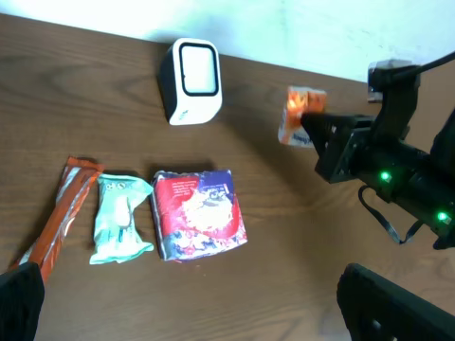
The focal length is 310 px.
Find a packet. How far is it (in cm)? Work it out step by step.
Pixel: (125, 190)
Edges: (120, 261), (127, 176)
Span in the image = √((127 - 120)² + (261 - 176)²) = 85 px
Physical span ≈ 11.4 cm
Distance from the camera = focal length · physical span / span in the image = 310 · 11.4 / 85 = 41.6 cm
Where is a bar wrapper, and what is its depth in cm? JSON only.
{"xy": [306, 99], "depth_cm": 39.3}
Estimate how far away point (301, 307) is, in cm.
55.6
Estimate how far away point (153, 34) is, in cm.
55.2
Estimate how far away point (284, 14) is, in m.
0.56
